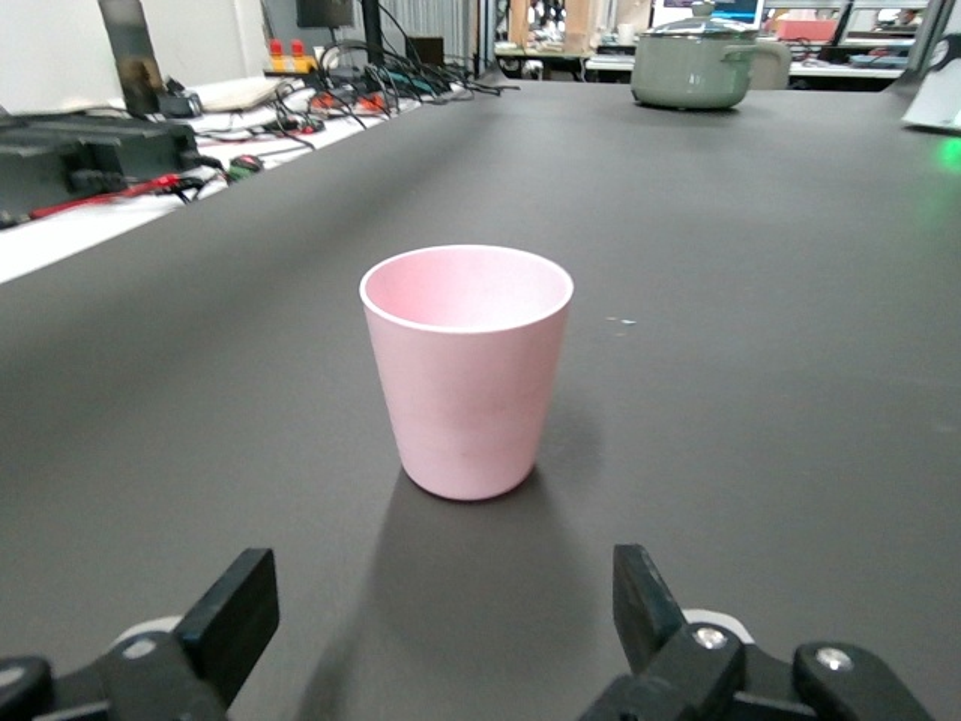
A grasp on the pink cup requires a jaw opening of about 6.6 cm.
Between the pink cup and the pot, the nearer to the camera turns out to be the pink cup.
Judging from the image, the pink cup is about 10.1 cm long.
